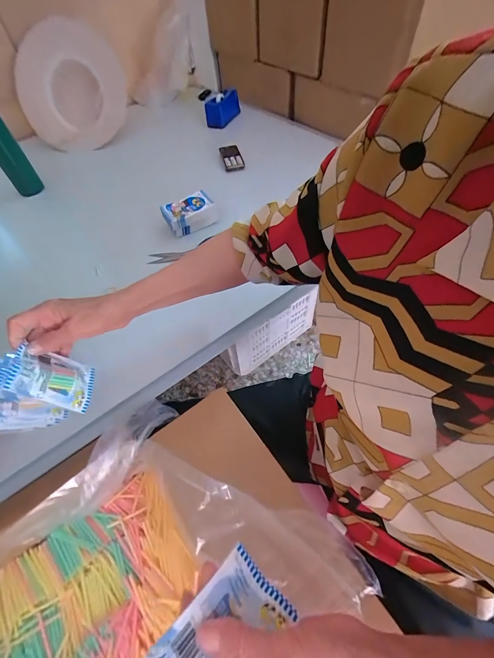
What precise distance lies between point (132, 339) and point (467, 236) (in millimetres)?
443

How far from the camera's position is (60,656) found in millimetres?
332

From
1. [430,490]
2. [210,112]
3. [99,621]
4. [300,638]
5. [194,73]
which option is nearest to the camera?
[300,638]

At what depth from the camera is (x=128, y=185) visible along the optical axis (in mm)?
1134

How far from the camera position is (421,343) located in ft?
0.712

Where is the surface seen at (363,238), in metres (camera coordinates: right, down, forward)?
(0.090, -0.070, 0.226)

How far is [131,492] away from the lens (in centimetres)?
42.7

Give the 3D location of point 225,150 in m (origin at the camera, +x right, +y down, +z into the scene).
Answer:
(-0.065, -0.548, 0.895)

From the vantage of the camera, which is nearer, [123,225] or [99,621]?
[99,621]

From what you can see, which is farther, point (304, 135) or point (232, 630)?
point (304, 135)

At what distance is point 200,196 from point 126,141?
0.585m

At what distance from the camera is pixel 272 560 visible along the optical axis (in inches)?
12.02

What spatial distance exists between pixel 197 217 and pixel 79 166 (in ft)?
2.265

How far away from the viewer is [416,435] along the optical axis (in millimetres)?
219

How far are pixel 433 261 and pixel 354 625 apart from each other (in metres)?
0.256

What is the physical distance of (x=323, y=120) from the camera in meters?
1.102

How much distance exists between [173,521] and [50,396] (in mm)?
218

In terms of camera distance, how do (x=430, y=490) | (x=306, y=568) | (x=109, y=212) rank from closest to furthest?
(x=430, y=490) → (x=306, y=568) → (x=109, y=212)

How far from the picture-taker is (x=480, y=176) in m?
0.168

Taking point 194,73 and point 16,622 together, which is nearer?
point 16,622

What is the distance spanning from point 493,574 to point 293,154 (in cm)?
130.7

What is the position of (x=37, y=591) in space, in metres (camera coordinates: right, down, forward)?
(-0.259, 0.324, 0.361)

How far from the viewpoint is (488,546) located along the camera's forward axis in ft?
0.623
